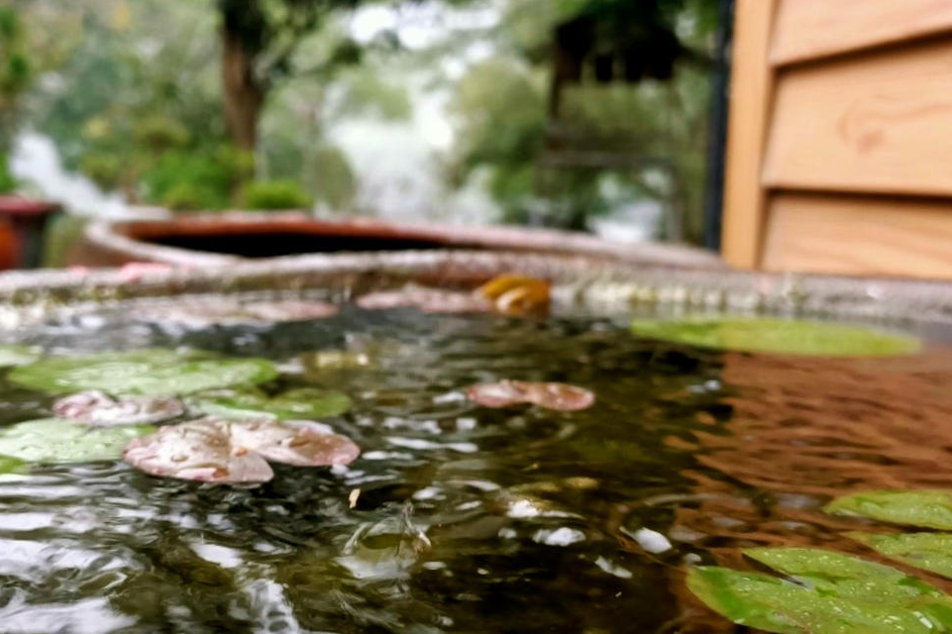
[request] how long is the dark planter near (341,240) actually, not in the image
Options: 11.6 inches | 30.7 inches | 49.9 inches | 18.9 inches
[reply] 30.7 inches
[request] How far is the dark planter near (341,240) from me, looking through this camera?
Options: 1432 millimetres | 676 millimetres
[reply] 1432 millimetres
